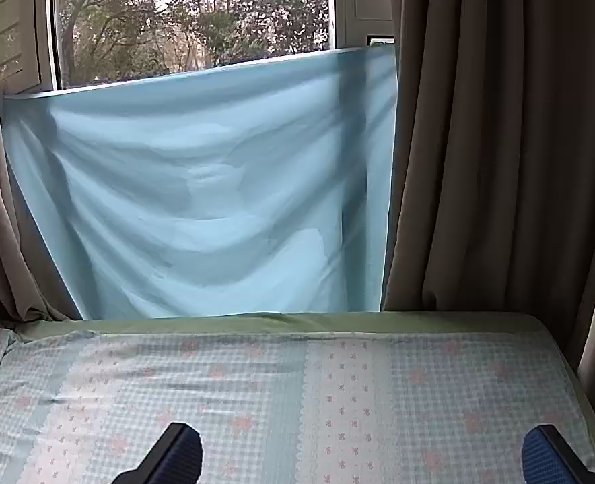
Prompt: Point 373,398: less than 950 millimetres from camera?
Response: yes

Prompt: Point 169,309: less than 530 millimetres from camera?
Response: no

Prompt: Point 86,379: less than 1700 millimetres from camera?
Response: yes

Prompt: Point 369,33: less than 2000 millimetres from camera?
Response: yes

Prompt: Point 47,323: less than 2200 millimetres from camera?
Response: yes

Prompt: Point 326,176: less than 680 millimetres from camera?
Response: no

